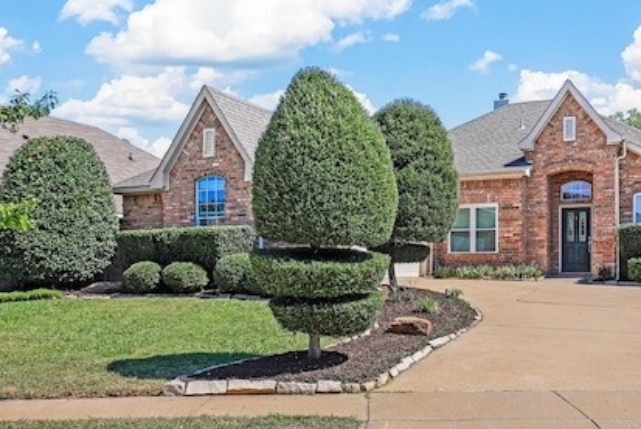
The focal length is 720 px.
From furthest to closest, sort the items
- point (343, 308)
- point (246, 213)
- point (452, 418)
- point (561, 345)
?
point (246, 213) > point (561, 345) > point (343, 308) > point (452, 418)

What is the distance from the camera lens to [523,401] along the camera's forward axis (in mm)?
7384

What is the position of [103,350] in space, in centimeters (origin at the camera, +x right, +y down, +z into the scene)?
(-328, 206, 1098)

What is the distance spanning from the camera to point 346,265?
837 centimetres

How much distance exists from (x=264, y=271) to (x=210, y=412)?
1934 mm

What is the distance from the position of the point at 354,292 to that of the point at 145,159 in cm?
2545

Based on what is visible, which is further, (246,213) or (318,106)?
(246,213)

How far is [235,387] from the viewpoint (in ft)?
26.3

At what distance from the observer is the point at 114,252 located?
20695mm

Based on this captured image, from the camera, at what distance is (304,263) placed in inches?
329

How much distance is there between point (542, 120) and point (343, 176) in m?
15.1

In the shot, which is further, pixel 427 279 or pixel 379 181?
pixel 427 279

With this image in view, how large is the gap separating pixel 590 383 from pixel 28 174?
15.4 m

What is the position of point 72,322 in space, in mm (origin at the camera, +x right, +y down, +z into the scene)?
(-4727, 2055, 13846)

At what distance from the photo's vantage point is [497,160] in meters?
23.3

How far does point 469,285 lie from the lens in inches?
749

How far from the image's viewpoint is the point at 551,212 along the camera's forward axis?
22.6 m

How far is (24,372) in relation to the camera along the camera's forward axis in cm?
948

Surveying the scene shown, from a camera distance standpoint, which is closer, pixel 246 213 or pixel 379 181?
pixel 379 181

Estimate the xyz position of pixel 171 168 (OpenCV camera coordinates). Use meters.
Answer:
(-4.59, -1.42, 22.30)

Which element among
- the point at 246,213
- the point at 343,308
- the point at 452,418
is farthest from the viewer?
the point at 246,213

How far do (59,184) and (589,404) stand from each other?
51.5 feet

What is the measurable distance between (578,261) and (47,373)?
1766 cm
